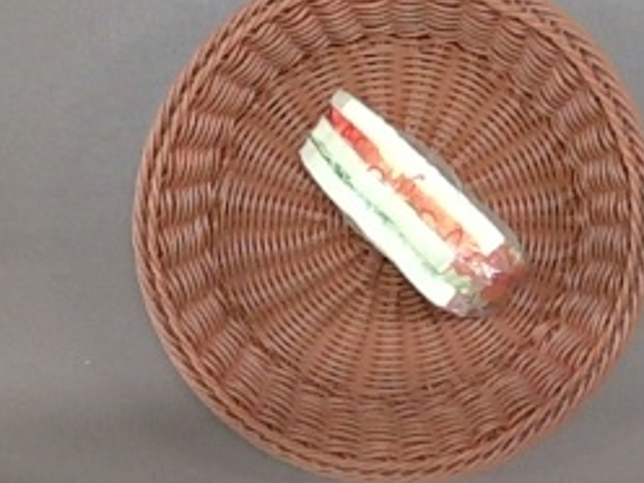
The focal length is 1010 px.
how wide the basket is?
a: 291 mm
b: 519 mm
c: 91 mm
d: 163 mm
Answer:
a
